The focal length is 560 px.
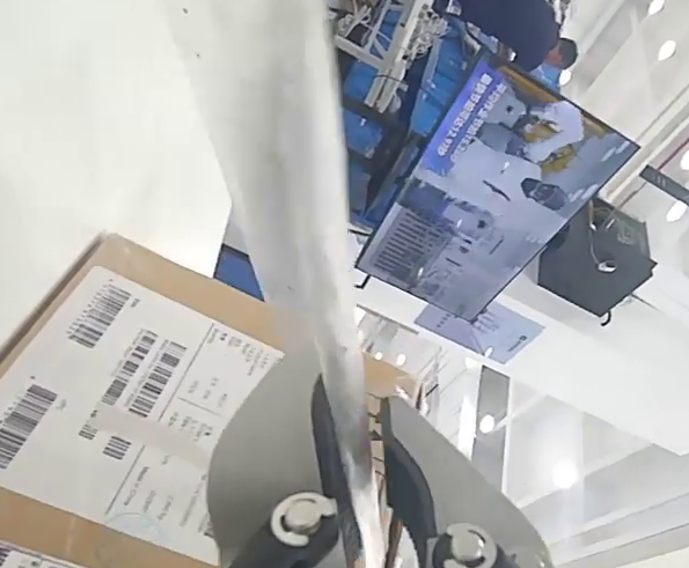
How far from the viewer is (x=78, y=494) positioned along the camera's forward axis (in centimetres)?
18.2

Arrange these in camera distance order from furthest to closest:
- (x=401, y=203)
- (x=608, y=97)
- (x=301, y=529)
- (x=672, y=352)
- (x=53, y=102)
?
(x=608, y=97) → (x=672, y=352) → (x=401, y=203) → (x=53, y=102) → (x=301, y=529)

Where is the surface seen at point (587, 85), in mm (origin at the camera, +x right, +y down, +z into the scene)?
(2684, -2196, 6376)

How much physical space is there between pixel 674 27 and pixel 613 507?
4.86m

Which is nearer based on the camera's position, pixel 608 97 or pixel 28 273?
pixel 28 273

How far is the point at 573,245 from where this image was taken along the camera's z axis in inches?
132.68

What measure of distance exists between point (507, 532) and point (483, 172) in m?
2.79

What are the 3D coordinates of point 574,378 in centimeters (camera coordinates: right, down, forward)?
(184.5, 73.2, 425.8)

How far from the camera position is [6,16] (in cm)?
14.7

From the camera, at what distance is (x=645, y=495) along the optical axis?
447.9 cm

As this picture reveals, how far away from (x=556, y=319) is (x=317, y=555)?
4131 mm

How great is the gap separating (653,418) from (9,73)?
16.293ft

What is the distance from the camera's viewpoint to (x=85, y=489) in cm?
18.4

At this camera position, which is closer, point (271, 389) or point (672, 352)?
point (271, 389)

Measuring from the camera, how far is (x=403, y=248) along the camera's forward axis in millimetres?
3230

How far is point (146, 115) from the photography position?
254 mm

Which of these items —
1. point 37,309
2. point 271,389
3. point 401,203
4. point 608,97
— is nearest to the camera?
point 271,389

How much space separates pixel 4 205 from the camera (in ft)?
0.57

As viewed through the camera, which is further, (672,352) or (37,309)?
(672,352)

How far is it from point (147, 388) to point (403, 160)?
275.8 cm

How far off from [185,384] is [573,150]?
2645 mm

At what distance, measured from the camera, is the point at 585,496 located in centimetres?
477.5

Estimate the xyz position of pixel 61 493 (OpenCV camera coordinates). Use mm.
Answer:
(-94, 68, 181)
